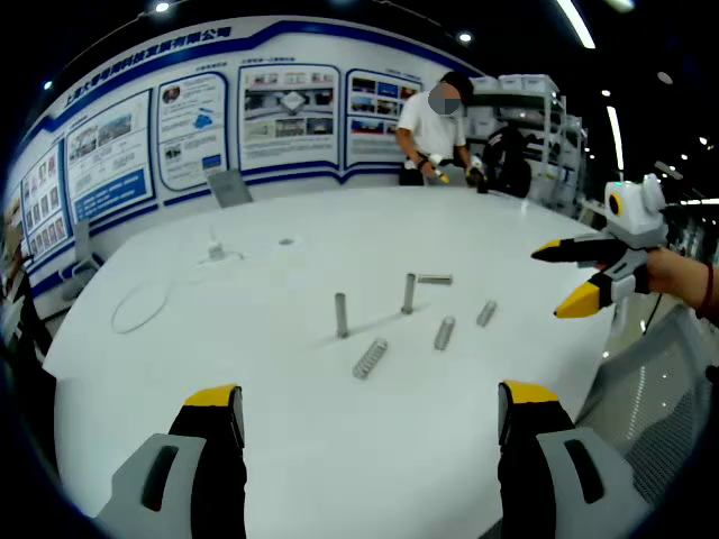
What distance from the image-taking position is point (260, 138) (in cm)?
171.9

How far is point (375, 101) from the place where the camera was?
2021 millimetres

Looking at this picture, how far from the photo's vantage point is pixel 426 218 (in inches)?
29.01

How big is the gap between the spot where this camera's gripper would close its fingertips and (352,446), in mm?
100

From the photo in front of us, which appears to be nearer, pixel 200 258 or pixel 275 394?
pixel 275 394

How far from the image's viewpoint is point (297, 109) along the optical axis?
173.4 cm

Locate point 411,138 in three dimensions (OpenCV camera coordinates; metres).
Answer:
(0.300, -0.897, 1.360)

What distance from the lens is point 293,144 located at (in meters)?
1.900

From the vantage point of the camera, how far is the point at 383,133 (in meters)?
2.255

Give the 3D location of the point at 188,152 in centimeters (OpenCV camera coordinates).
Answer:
(-154.6, -107.0, 142.6)

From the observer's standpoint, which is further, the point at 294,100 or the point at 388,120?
the point at 388,120

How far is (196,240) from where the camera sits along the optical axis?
0.569 m

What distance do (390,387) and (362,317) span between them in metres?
0.117

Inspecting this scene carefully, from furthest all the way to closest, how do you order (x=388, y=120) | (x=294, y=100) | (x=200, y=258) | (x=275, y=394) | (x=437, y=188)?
1. (x=388, y=120)
2. (x=294, y=100)
3. (x=437, y=188)
4. (x=200, y=258)
5. (x=275, y=394)

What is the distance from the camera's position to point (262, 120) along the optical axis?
164.0cm

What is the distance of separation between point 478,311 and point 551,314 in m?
0.145

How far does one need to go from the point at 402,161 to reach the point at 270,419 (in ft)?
9.329

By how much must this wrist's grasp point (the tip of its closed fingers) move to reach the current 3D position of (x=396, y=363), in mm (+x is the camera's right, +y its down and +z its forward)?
(29, 38, 132)

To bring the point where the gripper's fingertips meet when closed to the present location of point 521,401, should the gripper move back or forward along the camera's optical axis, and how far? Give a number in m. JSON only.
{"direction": "back", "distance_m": 0.041}

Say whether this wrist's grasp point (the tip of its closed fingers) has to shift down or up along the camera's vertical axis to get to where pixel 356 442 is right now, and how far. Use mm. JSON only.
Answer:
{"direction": "down", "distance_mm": 84}

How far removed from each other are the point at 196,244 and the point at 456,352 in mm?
682

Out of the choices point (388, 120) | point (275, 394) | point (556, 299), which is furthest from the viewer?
point (388, 120)

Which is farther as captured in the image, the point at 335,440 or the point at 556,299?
the point at 556,299

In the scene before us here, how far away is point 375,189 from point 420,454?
119.6 cm

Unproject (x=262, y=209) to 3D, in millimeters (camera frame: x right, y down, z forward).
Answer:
(-404, -256, 840)

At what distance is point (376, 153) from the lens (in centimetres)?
235.1

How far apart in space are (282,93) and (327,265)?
2.093 meters
